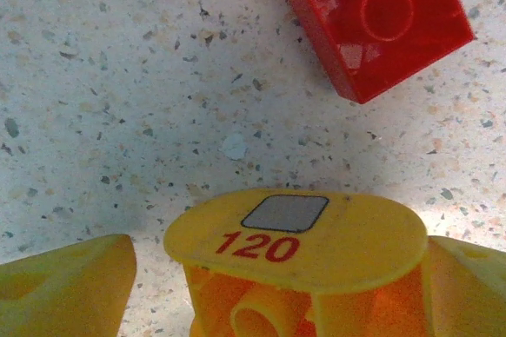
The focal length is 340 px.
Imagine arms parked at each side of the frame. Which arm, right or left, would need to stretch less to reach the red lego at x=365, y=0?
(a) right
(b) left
a
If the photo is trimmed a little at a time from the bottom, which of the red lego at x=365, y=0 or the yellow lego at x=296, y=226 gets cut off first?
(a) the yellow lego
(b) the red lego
a
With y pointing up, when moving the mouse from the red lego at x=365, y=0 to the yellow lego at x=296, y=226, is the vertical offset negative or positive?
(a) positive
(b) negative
b
